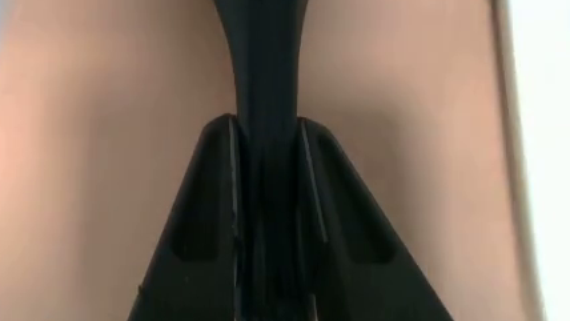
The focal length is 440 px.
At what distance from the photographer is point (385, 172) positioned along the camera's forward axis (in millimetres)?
162

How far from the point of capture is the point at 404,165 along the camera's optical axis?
6.45 inches

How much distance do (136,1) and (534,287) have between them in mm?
172

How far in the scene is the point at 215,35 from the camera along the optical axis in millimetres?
159

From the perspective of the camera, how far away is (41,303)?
0.142m

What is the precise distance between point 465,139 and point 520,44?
3.8cm

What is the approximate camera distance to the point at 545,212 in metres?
0.157

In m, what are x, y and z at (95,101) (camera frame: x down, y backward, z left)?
(-0.022, -0.153, 0.070)

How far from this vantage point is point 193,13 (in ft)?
0.516

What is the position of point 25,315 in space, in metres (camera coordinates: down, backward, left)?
(0.053, -0.141, 0.089)

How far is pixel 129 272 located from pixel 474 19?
0.522 ft

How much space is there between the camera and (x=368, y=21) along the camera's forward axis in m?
0.172

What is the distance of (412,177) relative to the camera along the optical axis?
16.3 centimetres

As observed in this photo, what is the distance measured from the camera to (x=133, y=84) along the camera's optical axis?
0.510 ft

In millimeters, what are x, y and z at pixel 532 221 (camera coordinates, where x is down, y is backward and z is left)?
(21, -161, -83)

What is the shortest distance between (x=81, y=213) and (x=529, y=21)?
17.3 centimetres

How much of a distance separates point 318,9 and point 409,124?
0.056 m

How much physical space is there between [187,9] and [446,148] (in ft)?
0.355
